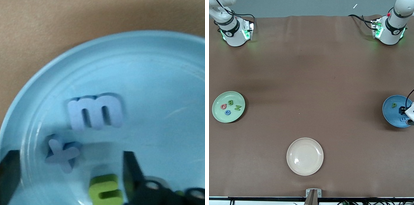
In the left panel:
The gap between the jaw tips and the small green letter at (105, 190) is about 1.3 inches.
